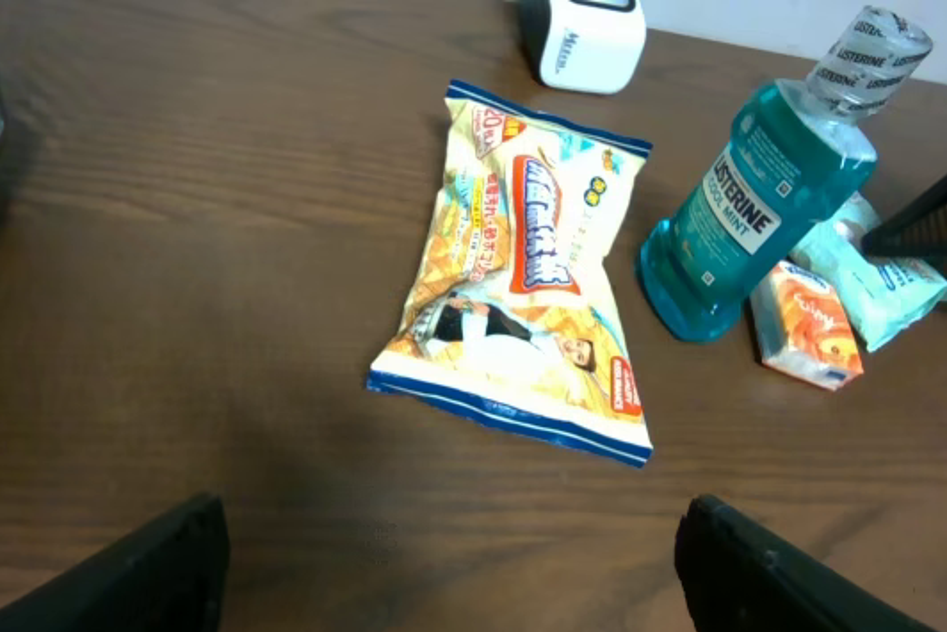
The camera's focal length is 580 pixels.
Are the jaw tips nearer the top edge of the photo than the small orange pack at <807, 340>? no
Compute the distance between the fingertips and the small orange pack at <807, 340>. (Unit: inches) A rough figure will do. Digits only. 12
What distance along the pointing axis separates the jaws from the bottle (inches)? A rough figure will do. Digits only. 8
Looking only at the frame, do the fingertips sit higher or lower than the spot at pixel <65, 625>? higher
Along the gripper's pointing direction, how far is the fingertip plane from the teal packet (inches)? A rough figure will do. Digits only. 11
